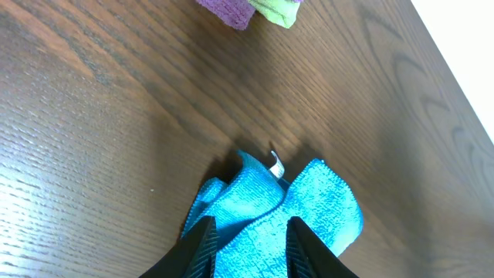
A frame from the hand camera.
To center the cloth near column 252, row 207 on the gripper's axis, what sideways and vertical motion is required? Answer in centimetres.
Move 0.4 centimetres to the right and 6.3 centimetres down.
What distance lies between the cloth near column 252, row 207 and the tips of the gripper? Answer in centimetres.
Distance is 10.5 centimetres.
